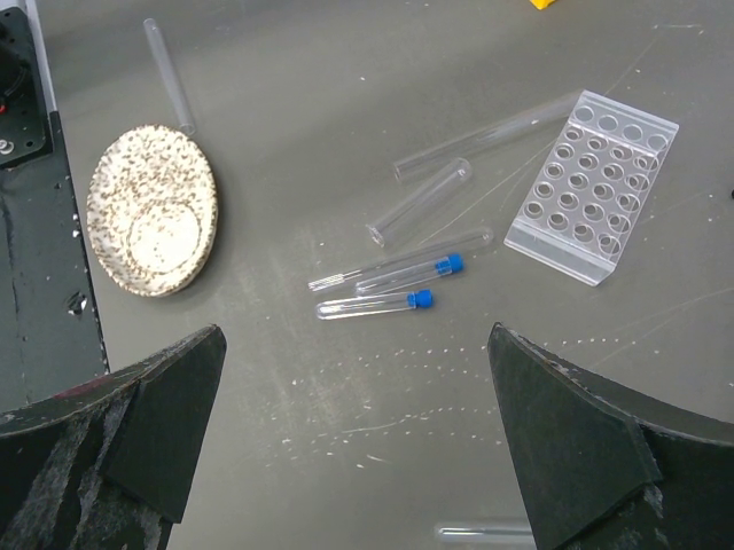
[request] How far from the camera would you say point [92, 202] is? No need to be exact. Use a full sentence.
[reply] Relative to the camera, point [92, 202] sits at a depth of 388 mm.
[request] How far would I have to move to get from point [281, 134] to point [92, 202] in a straight line? No need to be exact. Use a full sentence.
[reply] Point [281, 134] and point [92, 202] are 175 mm apart.
[request] How much distance separates the camera from point [281, 134]? No need to be exact. Use a full sentence.
[reply] Point [281, 134] is at a depth of 405 mm.
